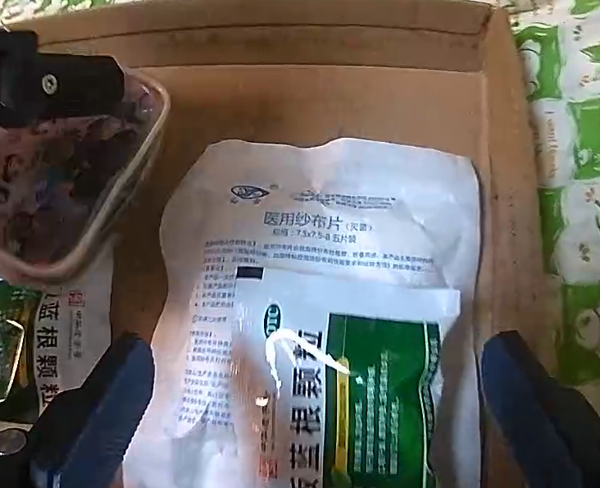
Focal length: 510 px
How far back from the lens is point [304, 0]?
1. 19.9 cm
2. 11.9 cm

1.

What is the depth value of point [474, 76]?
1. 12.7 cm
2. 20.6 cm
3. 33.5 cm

2.

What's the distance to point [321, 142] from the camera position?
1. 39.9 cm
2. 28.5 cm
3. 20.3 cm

3.

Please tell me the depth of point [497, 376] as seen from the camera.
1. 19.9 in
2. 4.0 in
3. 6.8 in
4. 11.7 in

2.

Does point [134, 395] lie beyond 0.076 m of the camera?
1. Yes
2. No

1.

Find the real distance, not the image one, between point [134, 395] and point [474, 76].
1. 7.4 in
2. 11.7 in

1.

